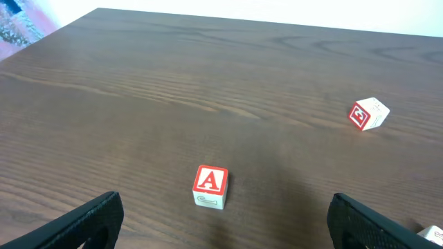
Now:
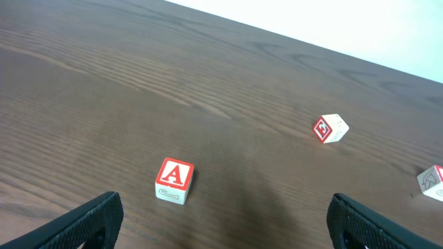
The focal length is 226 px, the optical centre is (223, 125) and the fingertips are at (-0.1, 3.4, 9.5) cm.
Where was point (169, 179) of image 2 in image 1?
[205, 185]
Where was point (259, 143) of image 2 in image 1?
[291, 139]
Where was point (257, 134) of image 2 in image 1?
[288, 130]
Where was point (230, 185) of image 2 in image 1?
[266, 185]
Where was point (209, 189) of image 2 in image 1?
[246, 192]
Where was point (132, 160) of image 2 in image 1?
[169, 171]
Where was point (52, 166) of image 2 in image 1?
[101, 184]
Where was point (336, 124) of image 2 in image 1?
[374, 109]
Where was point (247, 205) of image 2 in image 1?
[287, 204]
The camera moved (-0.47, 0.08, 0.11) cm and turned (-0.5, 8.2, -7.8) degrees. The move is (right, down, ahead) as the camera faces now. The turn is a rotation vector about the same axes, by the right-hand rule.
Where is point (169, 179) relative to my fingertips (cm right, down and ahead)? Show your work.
Match in image 1: (205, 185)
Lens distortion: small
With the camera's turn undone = (205, 185) rotated by (0.5, -8.2, 7.8) degrees = (164, 179)
Parallax in x = 164 − 169 = -5 px, too small to triangulate
Depth ≈ 21.0 cm
Right of the camera = (x − centre x) × depth / focal length = (169 − 223) × 21.0 / 226 = -5.0 cm
Down from the camera = (y − centre y) × depth / focal length = (179 − 125) × 21.0 / 226 = 5.0 cm
Offset = (right, down, depth) − fingertips = (-5.0, 5.0, 21.0) − (-0.1, 3.4, 9.5) = (-4.9, 1.6, 11.5) cm
Would the fingertips close on that exact spot? no
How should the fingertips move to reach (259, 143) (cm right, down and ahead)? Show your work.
Match in image 1: (291, 139)
Lens distortion: small
With the camera's turn undone = (291, 139) rotated by (0.5, -8.2, 7.8) degrees = (255, 143)
Parallax in x = 255 − 259 = -4 px, too small to triangulate
Depth ≈ 30.2 cm
Right of the camera = (x − centre x) × depth / focal length = (259 − 223) × 30.2 / 226 = 4.8 cm
Down from the camera = (y − centre y) × depth / focal length = (143 − 125) × 30.2 / 226 = 2.4 cm
Offset = (right, down, depth) − fingertips = (4.8, 2.4, 30.2) − (-0.1, 3.4, 9.5) = (4.9, -1.0, 20.7) cm
Would the fingertips close on that exact spot? no
